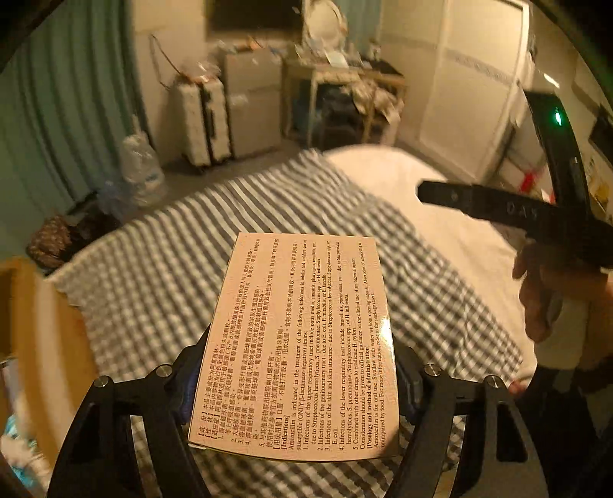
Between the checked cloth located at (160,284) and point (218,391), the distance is 25 cm.
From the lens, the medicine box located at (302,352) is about 9 cm away.
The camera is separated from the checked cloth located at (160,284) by 27 cm.
